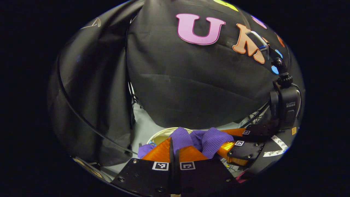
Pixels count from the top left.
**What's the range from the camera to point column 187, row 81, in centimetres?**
The depth is 50.1 centimetres.

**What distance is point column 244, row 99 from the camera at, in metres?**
0.526 metres, roughly.

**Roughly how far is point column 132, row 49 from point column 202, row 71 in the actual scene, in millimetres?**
Roughly 468 millimetres.

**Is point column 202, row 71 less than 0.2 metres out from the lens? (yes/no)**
no

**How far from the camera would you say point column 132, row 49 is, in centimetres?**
Roughly 41.9 centimetres.

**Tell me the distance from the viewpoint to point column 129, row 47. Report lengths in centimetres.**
41.4 centimetres from the camera.

